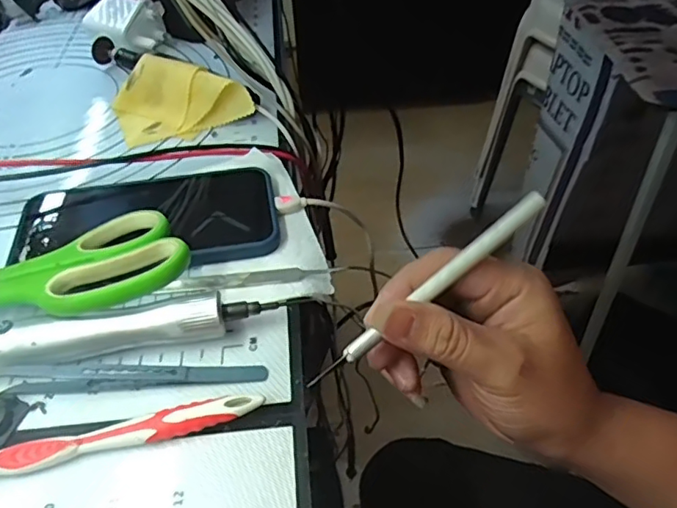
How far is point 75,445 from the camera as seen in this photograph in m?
0.23

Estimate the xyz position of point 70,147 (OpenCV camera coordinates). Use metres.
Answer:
(-0.195, -0.078, 0.405)

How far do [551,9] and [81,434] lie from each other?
42.67 inches

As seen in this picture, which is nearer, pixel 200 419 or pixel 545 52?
pixel 200 419

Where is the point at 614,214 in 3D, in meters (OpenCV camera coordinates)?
(0.541, -0.077, 1.089)

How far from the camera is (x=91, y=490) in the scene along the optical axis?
0.23 m

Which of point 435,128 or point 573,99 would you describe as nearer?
point 573,99

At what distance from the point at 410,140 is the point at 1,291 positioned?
1482 millimetres

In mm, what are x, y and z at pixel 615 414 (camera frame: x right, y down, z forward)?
(136, 79, 273)

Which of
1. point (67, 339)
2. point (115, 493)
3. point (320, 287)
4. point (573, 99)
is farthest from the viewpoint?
point (573, 99)

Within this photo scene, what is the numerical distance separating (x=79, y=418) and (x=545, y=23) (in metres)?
1.07

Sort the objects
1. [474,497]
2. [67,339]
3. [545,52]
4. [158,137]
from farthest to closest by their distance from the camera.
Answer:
[545,52] > [474,497] > [158,137] > [67,339]

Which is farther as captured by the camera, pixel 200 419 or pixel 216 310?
pixel 216 310

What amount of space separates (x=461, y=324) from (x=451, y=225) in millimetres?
1169

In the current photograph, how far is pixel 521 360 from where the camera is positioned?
245 mm

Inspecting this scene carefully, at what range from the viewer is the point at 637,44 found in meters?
0.64

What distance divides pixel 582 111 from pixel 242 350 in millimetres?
620

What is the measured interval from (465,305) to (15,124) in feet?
1.19

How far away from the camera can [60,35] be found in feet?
1.72

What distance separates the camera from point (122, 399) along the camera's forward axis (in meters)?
0.26

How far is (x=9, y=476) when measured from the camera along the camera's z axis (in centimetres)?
23.0

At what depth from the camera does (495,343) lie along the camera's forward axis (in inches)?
9.62

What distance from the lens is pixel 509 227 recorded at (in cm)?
25.2
